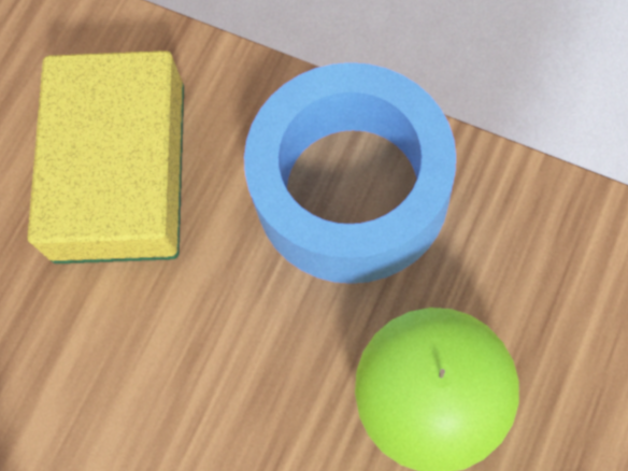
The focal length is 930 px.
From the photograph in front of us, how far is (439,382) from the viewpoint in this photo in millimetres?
424

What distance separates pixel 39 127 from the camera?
518 mm

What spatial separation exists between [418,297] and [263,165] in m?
0.112

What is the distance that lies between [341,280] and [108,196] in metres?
0.133

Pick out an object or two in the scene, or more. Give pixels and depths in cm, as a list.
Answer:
- sponge (108, 158): 50.9 cm

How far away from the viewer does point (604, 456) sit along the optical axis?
1.574 ft

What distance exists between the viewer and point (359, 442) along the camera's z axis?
0.491m

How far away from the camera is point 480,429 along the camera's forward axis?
42.6cm

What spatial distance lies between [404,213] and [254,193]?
0.260 ft

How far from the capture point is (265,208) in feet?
1.593

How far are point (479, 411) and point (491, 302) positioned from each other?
99 mm

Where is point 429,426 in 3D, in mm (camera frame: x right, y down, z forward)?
(53, 87, 423)

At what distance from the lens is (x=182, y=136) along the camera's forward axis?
55.2 cm

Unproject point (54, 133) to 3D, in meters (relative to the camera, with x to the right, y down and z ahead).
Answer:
(-0.142, -0.055, 0.516)

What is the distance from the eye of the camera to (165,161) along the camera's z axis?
507 mm
